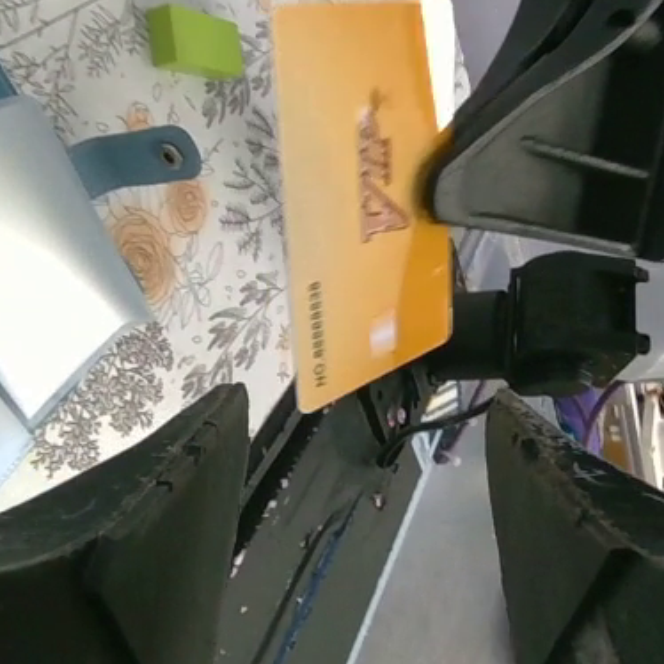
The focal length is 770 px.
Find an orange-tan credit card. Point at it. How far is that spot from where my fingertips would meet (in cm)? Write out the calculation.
Where the fingertips would meet: pixel (361, 403), depth ≈ 14.9 cm
Orange-tan credit card: pixel (361, 50), depth ≈ 15.5 cm
Ahead = object depth − fingertip depth = 15.5 − 14.9 = 0.6 cm
Right of the fingertips ≈ 0.0 cm
Down from the fingertips ≈ -7.1 cm
Distance = √(ahead² + right² + down²) = √(0.6² + 0.0² + (-7.1)²) = 7.1 cm
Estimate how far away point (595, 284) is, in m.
0.47
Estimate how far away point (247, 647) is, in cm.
35.3
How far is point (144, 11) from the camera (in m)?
0.32
